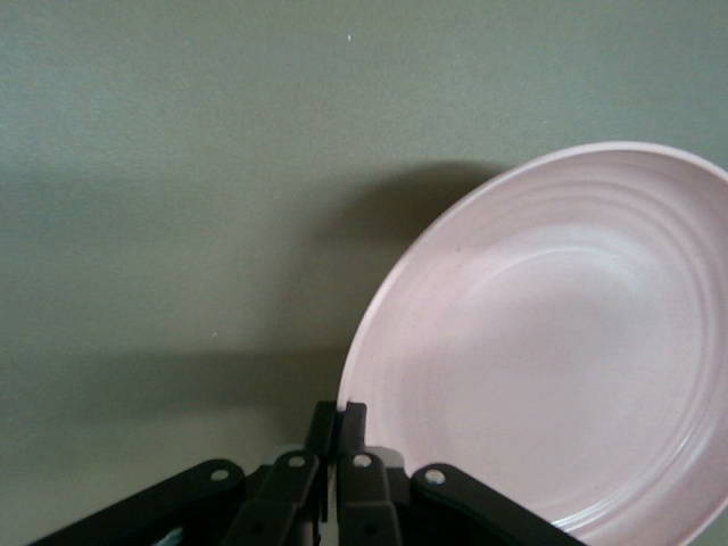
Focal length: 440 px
**Question:** what depth is pixel (615, 134) at
**Answer:** 21.4 centimeters

**Question:** Distance of pixel (250, 316) from camera < 9.4 centimeters? Yes or no?
**Answer:** No

**Question:** From this vantage point, how far off is pixel (394, 415)?
**Answer:** 18.7 centimeters

**Question:** Identify the one closer to the camera: pixel (544, 237) or pixel (353, 291).
**Answer:** Pixel (544, 237)

**Question:** How far off is pixel (513, 79) from whoever took this picture?
**Answer:** 19.9 centimeters

**Question:** Find the distance between pixel (266, 334) and the camera.
**Answer:** 20.9 centimeters

**Question:** What's the spatial distance between pixel (250, 316) and pixel (353, 291)?
**Answer:** 4.9 centimeters

